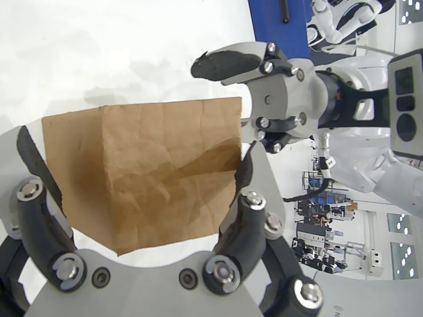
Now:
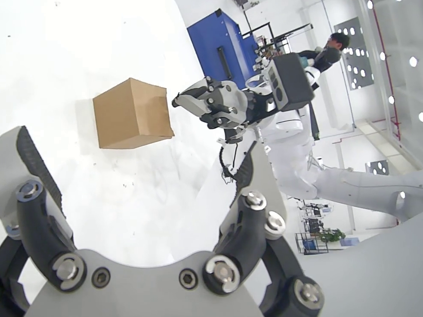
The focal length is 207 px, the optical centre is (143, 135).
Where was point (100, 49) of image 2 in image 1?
[97, 9]
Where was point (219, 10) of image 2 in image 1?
out of view
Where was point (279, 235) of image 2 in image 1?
on the gripper
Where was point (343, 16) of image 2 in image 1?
out of view
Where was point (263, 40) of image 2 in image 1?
out of view
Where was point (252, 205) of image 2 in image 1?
on the gripper
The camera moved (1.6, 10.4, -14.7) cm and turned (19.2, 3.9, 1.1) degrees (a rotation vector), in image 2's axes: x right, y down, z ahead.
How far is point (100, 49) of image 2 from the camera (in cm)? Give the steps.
Same point in image 1: (97, 9)
Lens distortion: small
Corrected for the turn = (97, 9) rotated by (-19.2, -3.9, -1.1) degrees = (87, 90)
Parallax in y = 90 - 49 = 41 px
Pixels from centre = 90 - 135 = -45 px
Depth = (focal length * move down - pixels from centre * move ahead) / parallax = (207 * 10.4 - (-45) * (-14.7)) / 41 = (2152.8 - 661.5) / 41 = 1491.3 / 41 = 36.4 cm
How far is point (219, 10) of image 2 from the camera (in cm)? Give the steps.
Same point in image 1: out of view, so can't triangulate
Depth by eye ~ 79.0 cm
